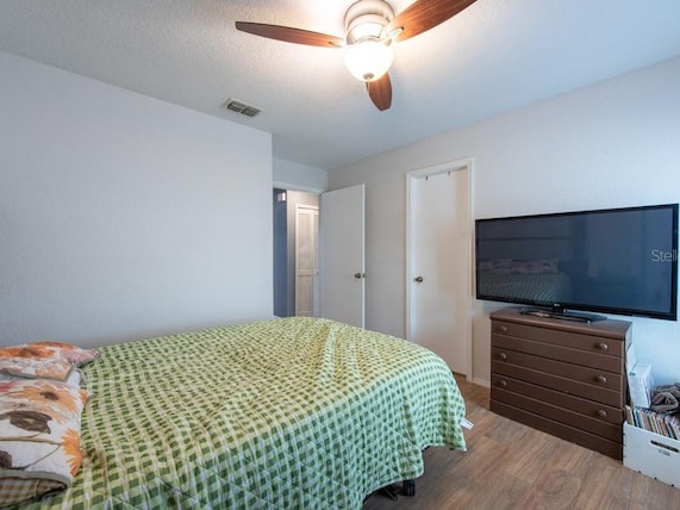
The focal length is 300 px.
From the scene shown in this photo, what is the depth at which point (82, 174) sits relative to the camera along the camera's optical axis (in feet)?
6.54

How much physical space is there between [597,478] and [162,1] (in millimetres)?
3193

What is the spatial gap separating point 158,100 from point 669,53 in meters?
3.32

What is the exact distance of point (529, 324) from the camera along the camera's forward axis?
6.65 ft

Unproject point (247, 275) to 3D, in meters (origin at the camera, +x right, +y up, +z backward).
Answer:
(-0.86, -0.19, -2.76)

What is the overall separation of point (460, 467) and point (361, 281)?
7.01 feet

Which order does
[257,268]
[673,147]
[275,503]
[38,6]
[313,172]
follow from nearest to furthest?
[275,503] < [38,6] < [673,147] < [257,268] < [313,172]

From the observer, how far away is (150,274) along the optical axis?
2.25 m

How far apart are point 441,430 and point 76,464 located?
140 centimetres

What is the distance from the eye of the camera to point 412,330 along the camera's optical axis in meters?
3.22

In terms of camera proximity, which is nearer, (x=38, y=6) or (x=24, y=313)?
(x=38, y=6)

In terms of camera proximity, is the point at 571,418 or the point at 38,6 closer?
the point at 38,6

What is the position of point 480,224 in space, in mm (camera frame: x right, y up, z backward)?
(1133, 246, -2422)

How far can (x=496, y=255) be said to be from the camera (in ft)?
7.66

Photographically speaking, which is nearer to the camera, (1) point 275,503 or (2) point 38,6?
(1) point 275,503

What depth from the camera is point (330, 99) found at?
224 centimetres

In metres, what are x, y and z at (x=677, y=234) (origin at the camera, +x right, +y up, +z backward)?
(1.82, 0.11, -1.62)

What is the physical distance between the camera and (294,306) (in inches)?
194

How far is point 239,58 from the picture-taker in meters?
1.79

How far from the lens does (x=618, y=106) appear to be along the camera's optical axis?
1966 mm

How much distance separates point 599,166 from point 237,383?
2599 millimetres

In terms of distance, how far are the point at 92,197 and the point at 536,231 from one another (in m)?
3.08

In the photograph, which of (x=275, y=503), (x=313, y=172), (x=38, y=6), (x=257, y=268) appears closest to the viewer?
(x=275, y=503)
